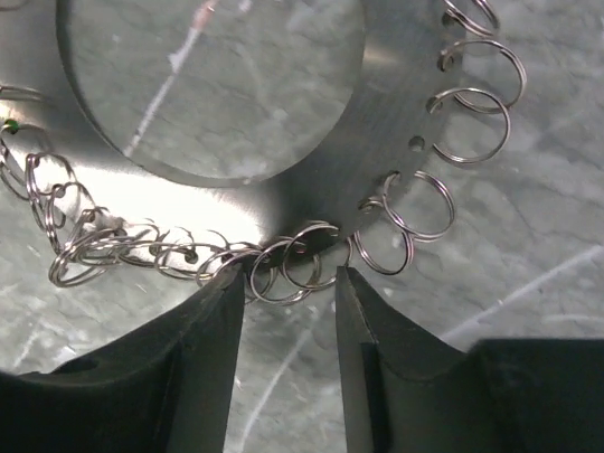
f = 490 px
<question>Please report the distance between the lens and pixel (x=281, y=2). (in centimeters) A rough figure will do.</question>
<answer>Roughly 13 centimeters from the viewpoint.</answer>
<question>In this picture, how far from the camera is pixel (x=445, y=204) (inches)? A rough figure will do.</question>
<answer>I'd say 6 inches.</answer>
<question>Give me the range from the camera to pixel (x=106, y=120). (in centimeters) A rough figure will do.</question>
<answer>Around 15 centimeters.</answer>
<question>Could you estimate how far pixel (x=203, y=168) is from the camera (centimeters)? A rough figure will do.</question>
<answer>It's roughly 15 centimeters from the lens.</answer>
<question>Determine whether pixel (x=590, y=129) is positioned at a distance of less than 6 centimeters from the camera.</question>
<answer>Nope.</answer>
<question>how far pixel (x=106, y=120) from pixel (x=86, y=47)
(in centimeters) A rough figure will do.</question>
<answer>approx 2 centimeters</answer>
